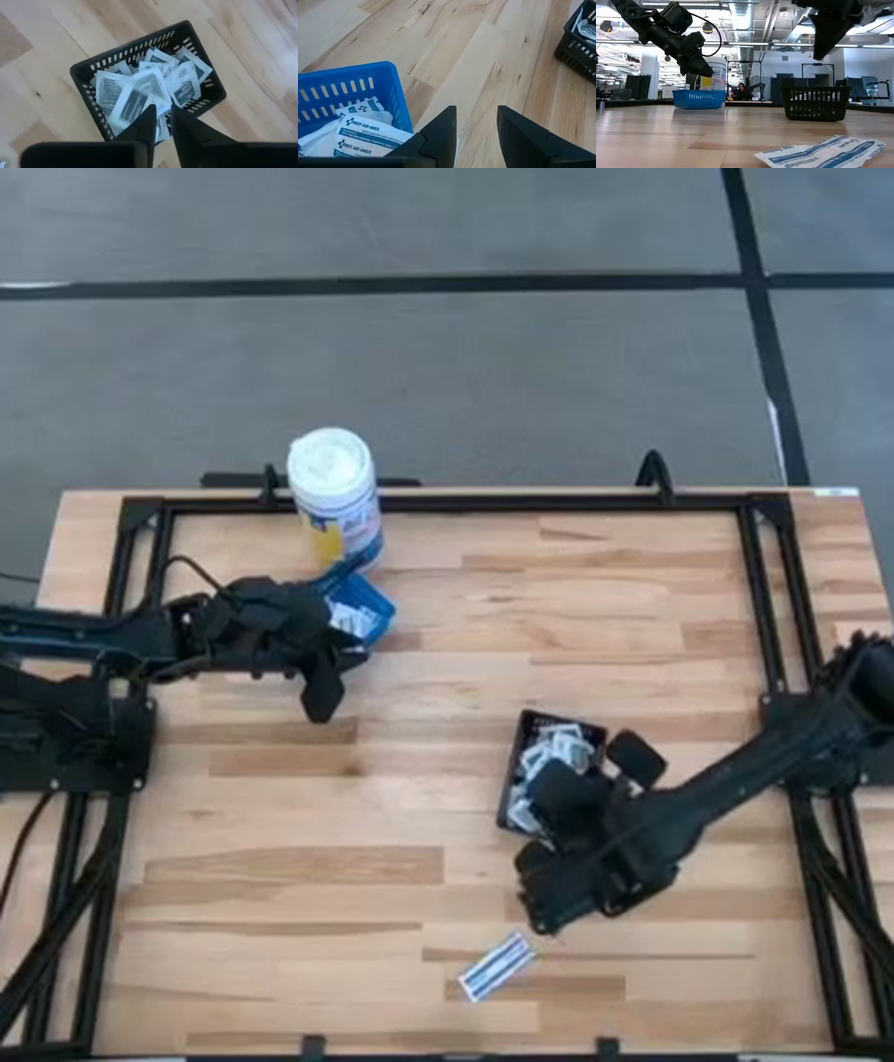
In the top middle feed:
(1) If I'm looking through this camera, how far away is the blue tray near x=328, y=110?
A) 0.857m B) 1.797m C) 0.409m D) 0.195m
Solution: D) 0.195m
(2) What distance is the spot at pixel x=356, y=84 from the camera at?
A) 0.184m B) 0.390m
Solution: A) 0.184m
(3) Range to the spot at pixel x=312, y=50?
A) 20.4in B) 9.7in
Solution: B) 9.7in
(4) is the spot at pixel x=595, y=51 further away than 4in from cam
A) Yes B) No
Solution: A) Yes
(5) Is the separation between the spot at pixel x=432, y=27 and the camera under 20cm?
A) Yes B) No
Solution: B) No
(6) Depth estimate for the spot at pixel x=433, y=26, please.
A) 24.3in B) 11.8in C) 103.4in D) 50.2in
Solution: B) 11.8in
